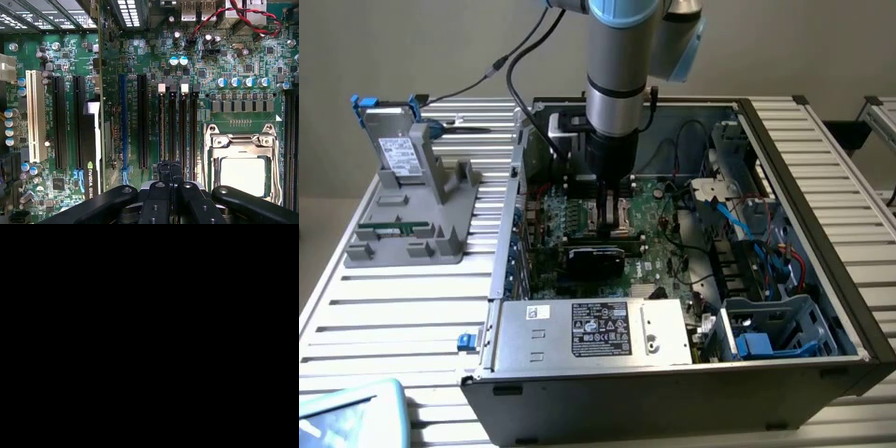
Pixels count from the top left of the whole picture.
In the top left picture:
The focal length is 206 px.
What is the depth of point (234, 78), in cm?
19.3
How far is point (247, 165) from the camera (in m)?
0.199
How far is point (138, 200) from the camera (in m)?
0.103
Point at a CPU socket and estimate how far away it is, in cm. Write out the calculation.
Location: (242, 163)
Endpoints: (204, 164), (277, 163)
Size in pixels = sqrt((277 - 204)**2 + (164 - 163)**2) = 73 px
Real size ~ 7.3 cm
Depth = focal length * real size / size in pixels = 206 * 7.3 / 73 = 20.6 cm
